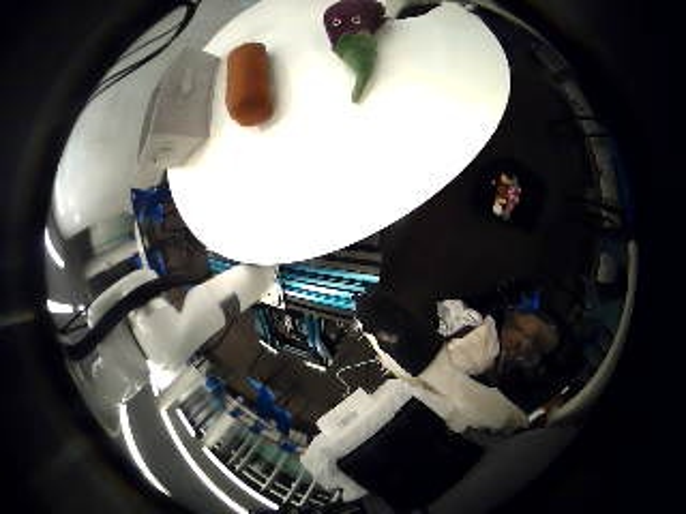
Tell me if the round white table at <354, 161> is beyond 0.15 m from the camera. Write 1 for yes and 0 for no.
1
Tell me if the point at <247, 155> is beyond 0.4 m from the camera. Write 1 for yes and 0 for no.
0
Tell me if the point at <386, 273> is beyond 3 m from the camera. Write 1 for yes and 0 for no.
0
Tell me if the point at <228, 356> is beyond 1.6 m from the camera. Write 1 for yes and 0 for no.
1
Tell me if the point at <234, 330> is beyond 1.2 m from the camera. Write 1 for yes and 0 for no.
1
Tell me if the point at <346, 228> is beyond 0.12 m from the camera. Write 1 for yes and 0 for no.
1
